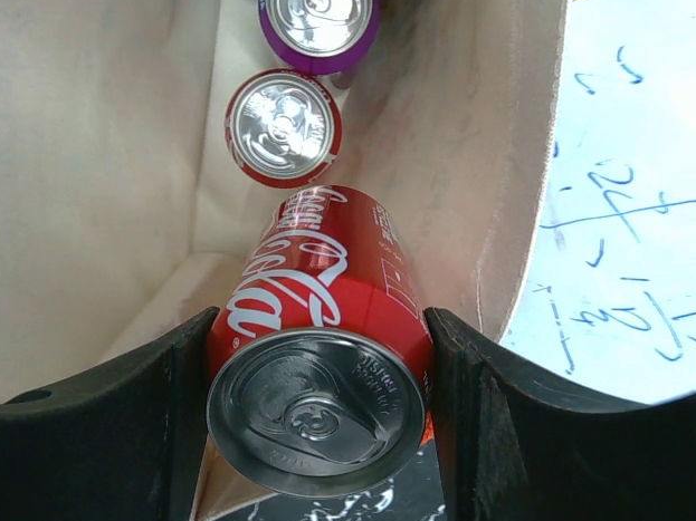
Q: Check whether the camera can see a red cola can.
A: yes
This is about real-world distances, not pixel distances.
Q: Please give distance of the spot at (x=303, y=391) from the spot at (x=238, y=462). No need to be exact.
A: 0.03 m
